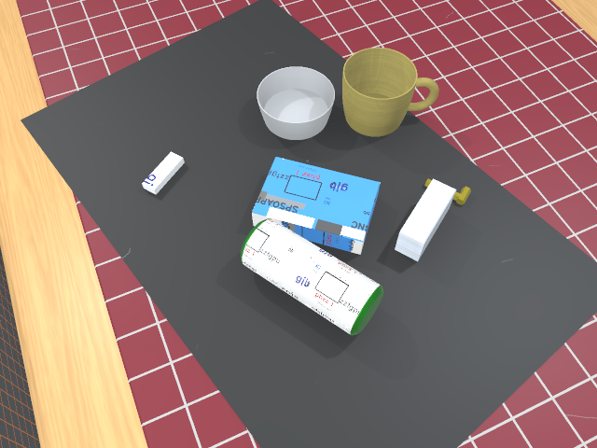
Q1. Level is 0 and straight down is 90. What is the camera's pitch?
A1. 58°

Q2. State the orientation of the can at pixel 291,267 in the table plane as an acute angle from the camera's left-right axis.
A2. 36°

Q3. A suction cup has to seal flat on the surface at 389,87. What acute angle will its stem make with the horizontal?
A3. 9°

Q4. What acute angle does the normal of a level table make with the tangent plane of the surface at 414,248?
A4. 0°

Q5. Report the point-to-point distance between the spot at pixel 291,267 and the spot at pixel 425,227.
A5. 5.5 in

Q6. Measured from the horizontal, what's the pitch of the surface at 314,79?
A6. 81°

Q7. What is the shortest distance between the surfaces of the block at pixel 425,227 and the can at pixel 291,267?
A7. 2.3 in

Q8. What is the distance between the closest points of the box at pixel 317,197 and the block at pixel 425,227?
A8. 1.3 in

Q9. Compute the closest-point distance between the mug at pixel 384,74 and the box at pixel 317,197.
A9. 3.0 in

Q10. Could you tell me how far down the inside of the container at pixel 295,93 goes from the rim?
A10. 1.2 in

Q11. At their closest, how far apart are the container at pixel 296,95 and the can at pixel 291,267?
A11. 5.0 in

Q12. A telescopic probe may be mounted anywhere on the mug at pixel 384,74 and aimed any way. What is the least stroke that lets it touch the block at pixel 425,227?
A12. 3.6 in

